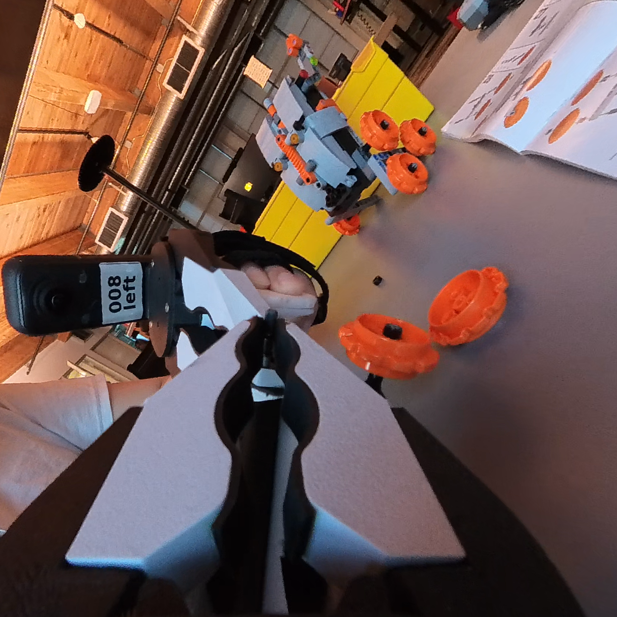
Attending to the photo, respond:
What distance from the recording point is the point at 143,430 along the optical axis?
0.083m

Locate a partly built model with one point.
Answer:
(325, 150)

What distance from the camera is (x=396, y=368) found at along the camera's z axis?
0.493 ft

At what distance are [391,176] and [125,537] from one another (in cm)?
35.0

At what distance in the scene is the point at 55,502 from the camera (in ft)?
0.212

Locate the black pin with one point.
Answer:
(270, 323)

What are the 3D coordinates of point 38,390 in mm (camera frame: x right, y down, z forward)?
(-299, 93, 408)

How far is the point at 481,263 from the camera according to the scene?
224 millimetres

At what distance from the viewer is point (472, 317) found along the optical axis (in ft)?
0.592

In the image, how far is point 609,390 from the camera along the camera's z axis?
0.122m

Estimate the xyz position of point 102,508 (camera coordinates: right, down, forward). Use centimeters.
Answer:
(-3.7, 3.6, 6.4)

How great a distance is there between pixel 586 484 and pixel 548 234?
116mm

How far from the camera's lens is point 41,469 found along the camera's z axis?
0.342 m

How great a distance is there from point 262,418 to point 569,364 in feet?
0.805

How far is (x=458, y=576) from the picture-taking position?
59 mm
